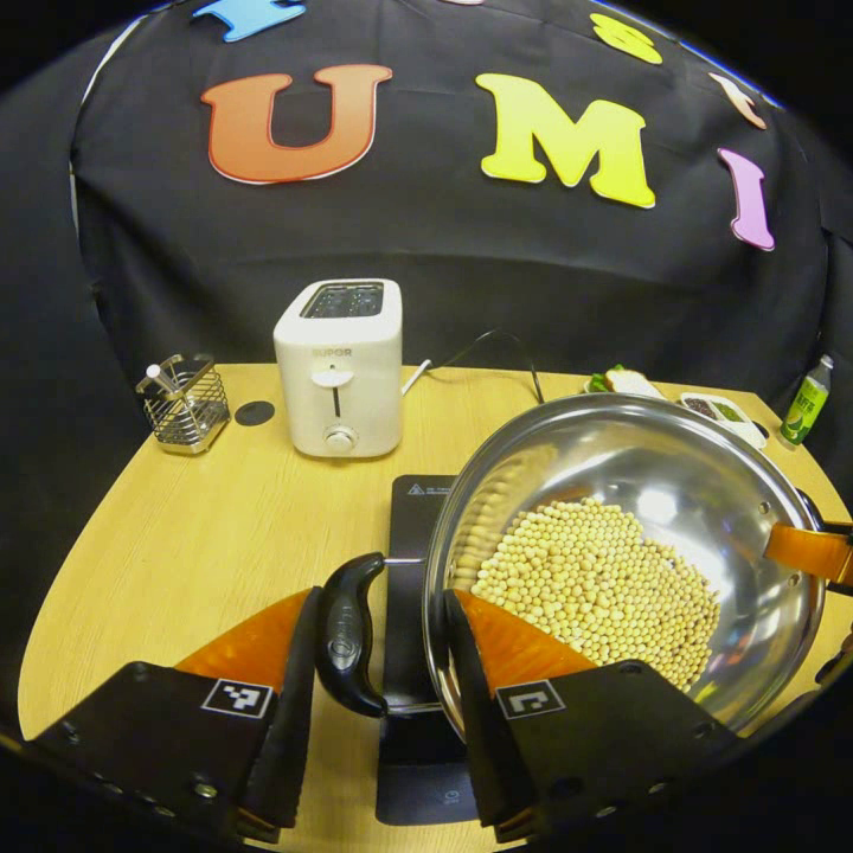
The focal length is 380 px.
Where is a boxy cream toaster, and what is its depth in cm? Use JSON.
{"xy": [337, 335], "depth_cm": 32.6}
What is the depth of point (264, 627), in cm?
10.6
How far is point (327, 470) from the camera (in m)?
0.395
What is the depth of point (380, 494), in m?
0.367
